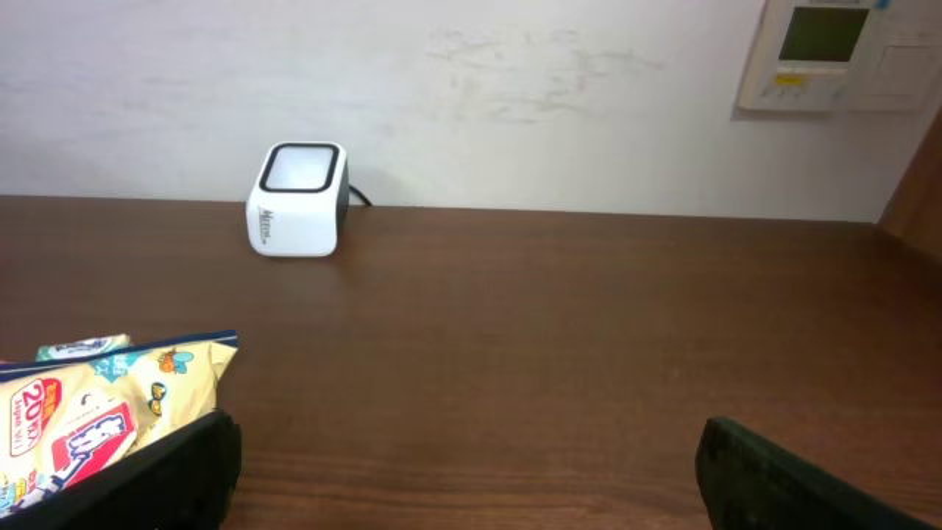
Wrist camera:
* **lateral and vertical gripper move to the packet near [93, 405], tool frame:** left by 7.8 inches / down by 3.9 inches
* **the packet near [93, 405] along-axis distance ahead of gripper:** 4.8 inches
